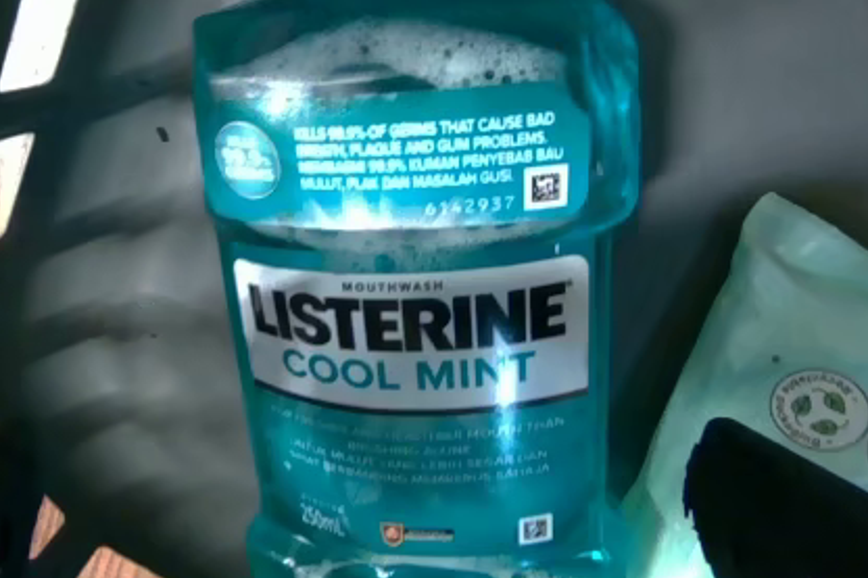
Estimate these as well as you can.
(1) If the end effector should aim straight at the mouthwash bottle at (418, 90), what in-plane move is needed?
1: 0.01 metres to the right, 0.05 metres down
2: 0.01 metres to the right, 0.05 metres up
Solution: 2
(2) How much further along its pointing direction must the tool tip go to reach the level of the pale green packet? No need to be exact.
Solution: 0.02 metres
(3) Say whether the pale green packet is left of the gripper.
1: No
2: Yes
Solution: 1
(4) Estimate how far from the lens the mouthwash bottle is.
1: 0.34 metres
2: 0.17 metres
3: 0.09 metres
Solution: 3
